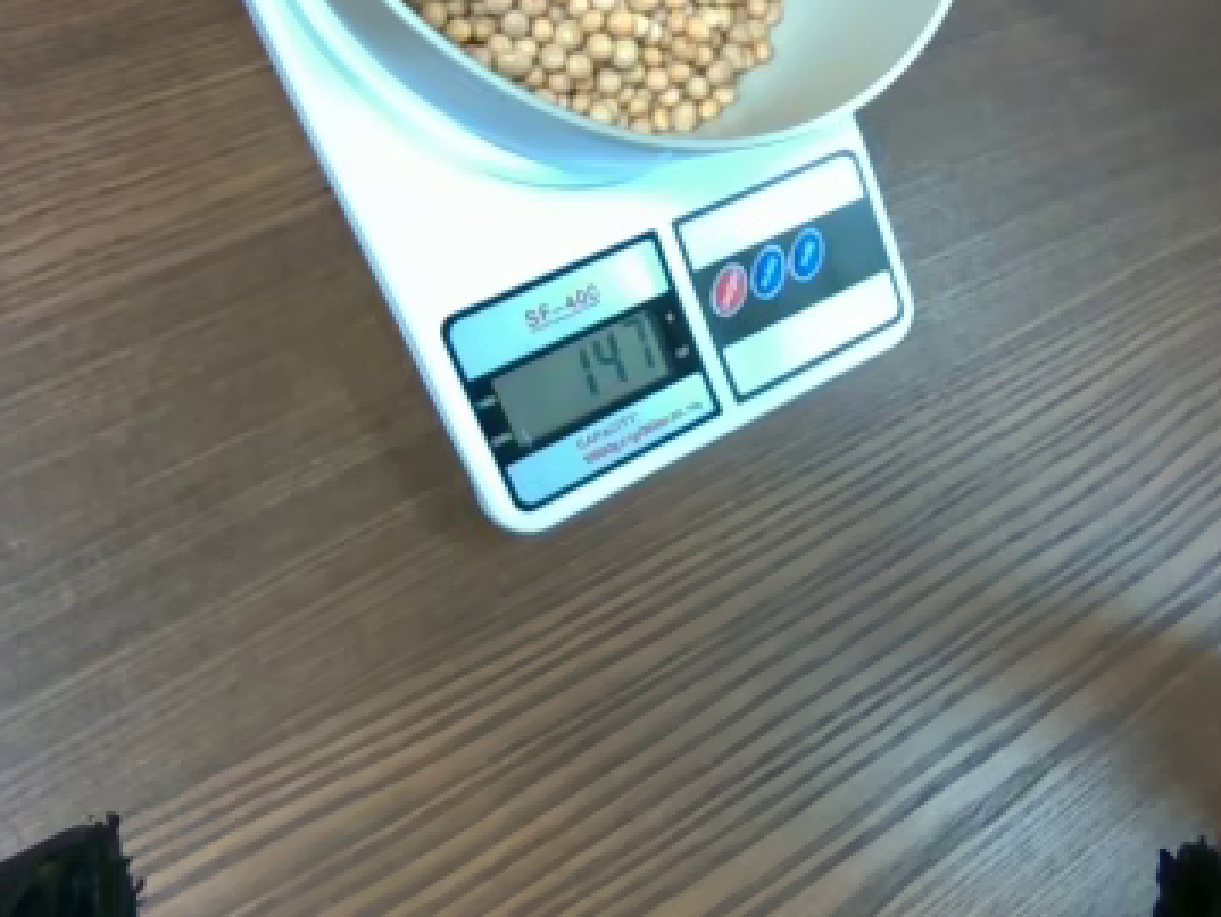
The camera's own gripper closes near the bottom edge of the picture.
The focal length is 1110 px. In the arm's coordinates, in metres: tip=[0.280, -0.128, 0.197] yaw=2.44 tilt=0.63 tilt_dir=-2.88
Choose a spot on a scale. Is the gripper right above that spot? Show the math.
Scale: pixel (639, 308)
Where the gripper would land: (360, 665)
Offset right in the image: about 0.069 m
Offset up in the image: about 0.098 m
Image right, in the arm's axes = (cos(yaw), sin(yaw)) = (cos(2.44), sin(2.44)) = (-0.764, 0.645)
Image up, in the arm's axes = (-sin(yaw), cos(yaw)) = (-0.645, -0.764)
Move = offset right * image right + offset up * image up = 0.069 * (-0.764, 0.645) + 0.098 * (-0.645, -0.764) = (-0.116, -0.030) m
Target = tip + move = (0.280, -0.128) + (-0.116, -0.030) = (0.164, -0.158) m
Distance to move = sqrt((-0.116)^2 + (-0.030)^2) = 0.120 m
Lined up (within 0.02 m)? 0.120 >= 0.02, so no
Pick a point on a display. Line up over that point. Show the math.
Display: pixel (608, 366)
Where the gripper would land: (360, 665)
Offset right in the image: about 0.061 m
Offset up in the image: about 0.081 m
Image right, in the arm's axes = (cos(yaw), sin(yaw)) = (cos(2.44), sin(2.44)) = (-0.764, 0.645)
Image up, in the arm's axes = (-sin(yaw), cos(yaw)) = (-0.645, -0.764)
Move = offset right * image right + offset up * image up = 0.061 * (-0.764, 0.645) + 0.081 * (-0.645, -0.764) = (-0.099, -0.023) m
Target = tip + move = (0.280, -0.128) + (-0.099, -0.023) = (0.181, -0.151) m
Distance to move = sqrt((-0.099)^2 + (-0.023)^2) = 0.102 m
Already lined up (within 0.02 m)? 0.102 >= 0.02, so no
